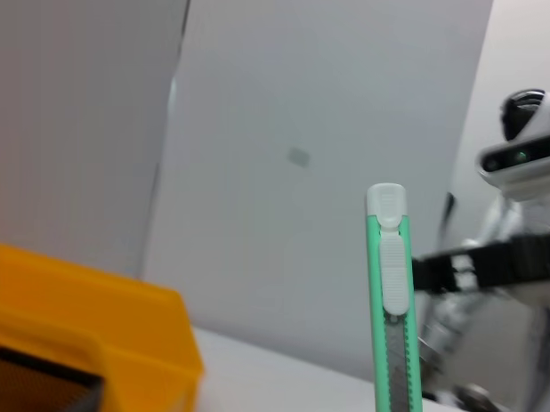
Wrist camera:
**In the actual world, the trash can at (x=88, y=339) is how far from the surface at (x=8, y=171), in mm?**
I get 236 millimeters.

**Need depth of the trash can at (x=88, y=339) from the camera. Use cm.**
Depth: 32.9 centimeters.

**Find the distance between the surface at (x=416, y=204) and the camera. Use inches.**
Looks like 28.2 inches.

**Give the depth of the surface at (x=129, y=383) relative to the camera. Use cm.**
Estimated at 45.7 centimeters.

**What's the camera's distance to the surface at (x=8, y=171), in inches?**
It's about 19.4 inches away.

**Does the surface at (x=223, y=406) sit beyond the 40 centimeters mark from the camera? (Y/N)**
Y.

